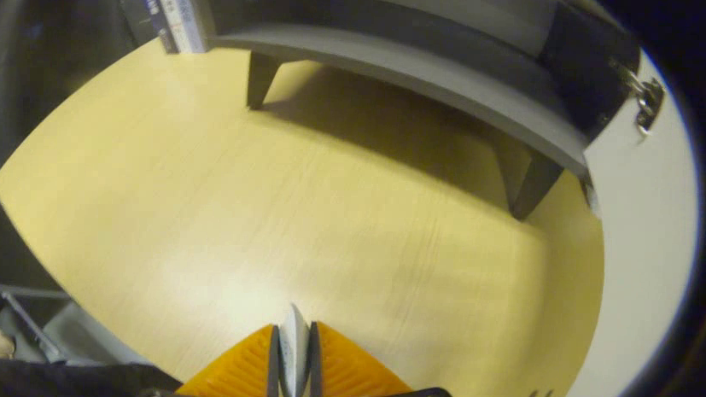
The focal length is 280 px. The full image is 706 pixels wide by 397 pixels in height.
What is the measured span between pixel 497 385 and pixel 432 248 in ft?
0.559

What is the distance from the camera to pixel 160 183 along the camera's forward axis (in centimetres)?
24.9

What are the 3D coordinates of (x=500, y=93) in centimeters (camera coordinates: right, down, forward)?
(13.9, -11.0, 21.3)

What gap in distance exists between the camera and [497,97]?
0.674 ft

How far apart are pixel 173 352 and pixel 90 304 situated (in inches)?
4.48

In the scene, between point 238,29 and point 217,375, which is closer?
point 217,375

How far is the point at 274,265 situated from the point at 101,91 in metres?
0.542

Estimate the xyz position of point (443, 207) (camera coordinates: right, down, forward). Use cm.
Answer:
(9.1, 0.9, 27.0)

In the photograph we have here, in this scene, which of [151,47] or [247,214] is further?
[151,47]

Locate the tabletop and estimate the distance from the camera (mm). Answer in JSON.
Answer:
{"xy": [255, 202], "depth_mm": 249}

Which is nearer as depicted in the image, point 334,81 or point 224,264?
point 224,264

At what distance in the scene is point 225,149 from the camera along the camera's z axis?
0.281 m

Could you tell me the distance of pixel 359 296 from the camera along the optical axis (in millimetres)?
213

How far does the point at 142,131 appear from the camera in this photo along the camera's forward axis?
288 mm

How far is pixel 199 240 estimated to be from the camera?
0.221 m

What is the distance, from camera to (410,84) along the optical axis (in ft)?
0.690

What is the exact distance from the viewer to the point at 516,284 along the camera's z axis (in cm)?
23.3

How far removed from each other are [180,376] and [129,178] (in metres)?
0.254

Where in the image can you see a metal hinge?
(648, 104)
